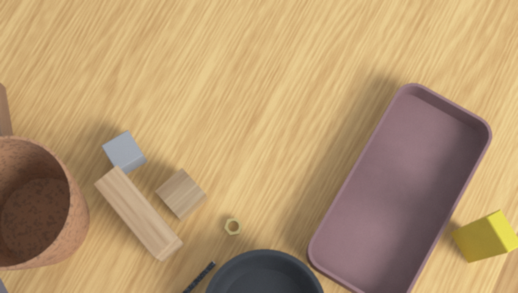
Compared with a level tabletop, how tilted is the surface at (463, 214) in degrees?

0 degrees

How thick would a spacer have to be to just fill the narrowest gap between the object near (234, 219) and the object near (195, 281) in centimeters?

2.4 cm

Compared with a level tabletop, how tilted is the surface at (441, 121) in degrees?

0 degrees

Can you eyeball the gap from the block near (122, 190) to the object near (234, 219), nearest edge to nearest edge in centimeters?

3.4 cm

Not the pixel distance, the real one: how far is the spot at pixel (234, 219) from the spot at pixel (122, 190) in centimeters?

9.6 cm

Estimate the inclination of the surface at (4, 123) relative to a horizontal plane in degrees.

90 degrees

